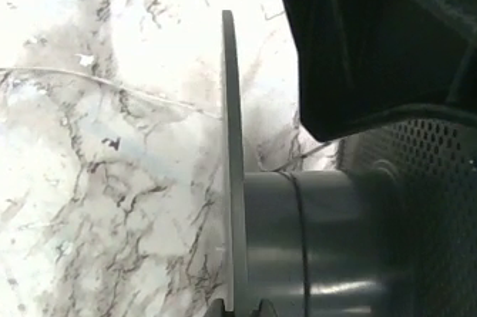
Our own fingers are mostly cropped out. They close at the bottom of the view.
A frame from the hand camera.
The hub at (318,266) lies ahead of the gripper tips, along the gripper axis, by 35 mm.
The arm's lateral step to align the jaws with the hub at (318,266) is 22 mm right.
